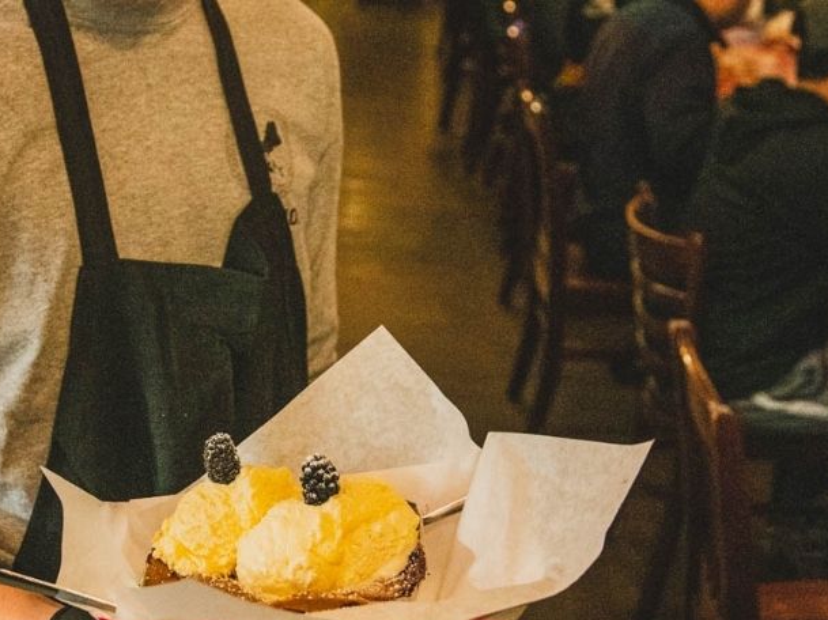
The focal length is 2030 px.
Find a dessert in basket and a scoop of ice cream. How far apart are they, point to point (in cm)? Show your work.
Dessert in basket: pixel (291, 535), depth ≈ 120.6 cm
Scoop of ice cream: pixel (329, 543), depth ≈ 121.2 cm
Offset across the image ≈ 2.3 cm
Depth offset = 121.2 - 120.6 = 0.6 cm
Total distance = √(offset across the image² + depth offset²) = √(2.3² + 0.6²) = 2.4 cm
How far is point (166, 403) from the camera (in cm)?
127.4
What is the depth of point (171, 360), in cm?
127.7
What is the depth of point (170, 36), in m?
1.357
